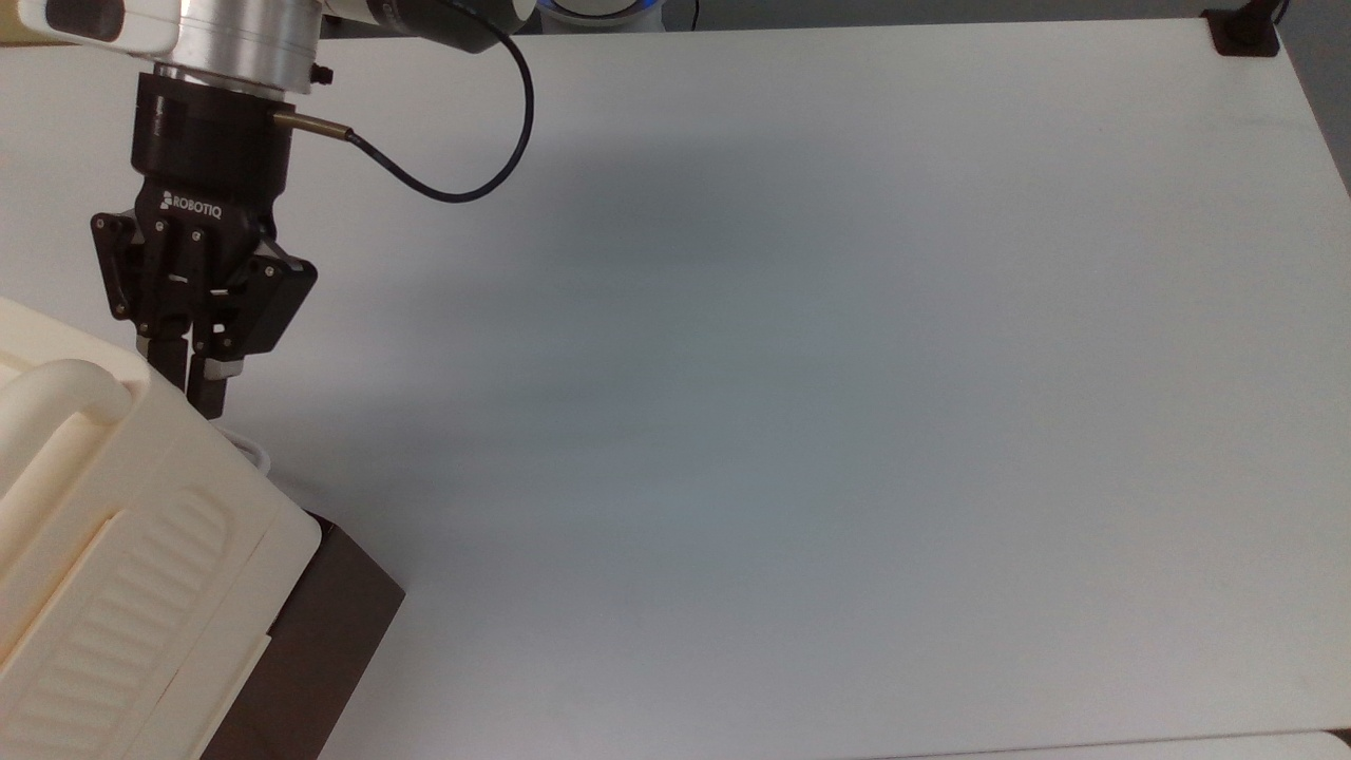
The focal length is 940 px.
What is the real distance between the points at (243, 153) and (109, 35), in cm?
7.5
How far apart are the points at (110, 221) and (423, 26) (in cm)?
20.4
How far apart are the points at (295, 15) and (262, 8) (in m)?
0.018
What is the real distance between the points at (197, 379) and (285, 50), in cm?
17.8
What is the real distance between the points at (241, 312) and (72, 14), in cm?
15.4
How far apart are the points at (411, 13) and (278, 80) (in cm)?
9.5
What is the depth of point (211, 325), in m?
0.495
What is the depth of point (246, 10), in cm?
45.2
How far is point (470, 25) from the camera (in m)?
0.539
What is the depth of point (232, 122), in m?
0.467
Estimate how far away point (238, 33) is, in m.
0.453
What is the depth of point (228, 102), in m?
0.464
